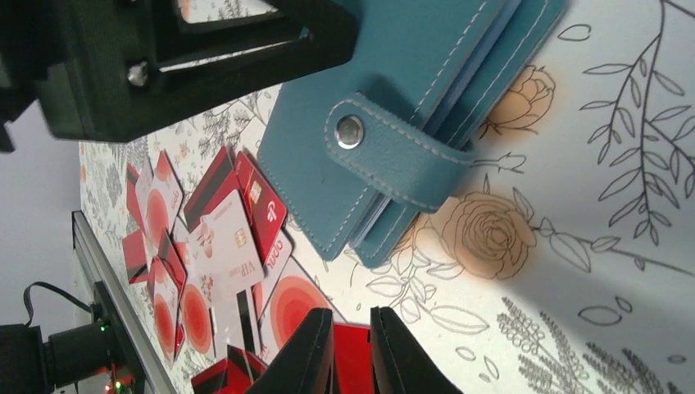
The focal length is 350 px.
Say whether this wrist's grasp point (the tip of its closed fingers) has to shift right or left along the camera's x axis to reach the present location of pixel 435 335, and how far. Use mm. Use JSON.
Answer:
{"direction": "right", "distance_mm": 28}

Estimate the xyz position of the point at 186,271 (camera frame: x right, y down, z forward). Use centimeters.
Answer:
(-12.6, 5.5, 27.2)

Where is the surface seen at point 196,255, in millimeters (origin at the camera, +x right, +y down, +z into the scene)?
(-109, 40, 251)

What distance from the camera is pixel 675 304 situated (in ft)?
0.25

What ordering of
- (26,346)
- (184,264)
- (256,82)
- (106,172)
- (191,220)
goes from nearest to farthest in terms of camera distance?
(256,82)
(191,220)
(184,264)
(26,346)
(106,172)

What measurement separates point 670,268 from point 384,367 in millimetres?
68

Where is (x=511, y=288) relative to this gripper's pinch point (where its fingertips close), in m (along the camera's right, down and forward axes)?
(0.045, -0.008, 0.007)

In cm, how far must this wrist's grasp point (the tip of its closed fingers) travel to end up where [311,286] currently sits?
7.6

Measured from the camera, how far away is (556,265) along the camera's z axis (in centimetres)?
9.3

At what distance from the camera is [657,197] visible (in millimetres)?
78

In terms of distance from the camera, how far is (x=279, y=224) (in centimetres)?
17.8

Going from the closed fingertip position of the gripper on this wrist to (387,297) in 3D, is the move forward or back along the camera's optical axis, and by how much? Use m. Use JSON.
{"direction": "forward", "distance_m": 0.040}

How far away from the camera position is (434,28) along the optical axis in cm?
9.4

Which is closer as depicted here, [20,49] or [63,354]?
[20,49]

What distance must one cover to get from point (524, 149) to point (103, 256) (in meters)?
0.60

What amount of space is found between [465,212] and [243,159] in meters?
0.13

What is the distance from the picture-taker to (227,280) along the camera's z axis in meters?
0.22

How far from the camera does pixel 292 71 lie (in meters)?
0.11

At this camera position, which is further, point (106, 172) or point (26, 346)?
point (106, 172)

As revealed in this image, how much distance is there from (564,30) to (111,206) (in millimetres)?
501

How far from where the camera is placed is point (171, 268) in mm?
290

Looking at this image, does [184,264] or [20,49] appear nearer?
[20,49]

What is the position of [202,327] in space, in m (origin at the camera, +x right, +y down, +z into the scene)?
(-0.110, 0.095, 0.261)

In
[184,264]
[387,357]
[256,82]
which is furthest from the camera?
[184,264]

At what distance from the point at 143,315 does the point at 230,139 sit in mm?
282

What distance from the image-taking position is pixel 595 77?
3.30 inches

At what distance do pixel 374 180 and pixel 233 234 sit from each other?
13.1 cm
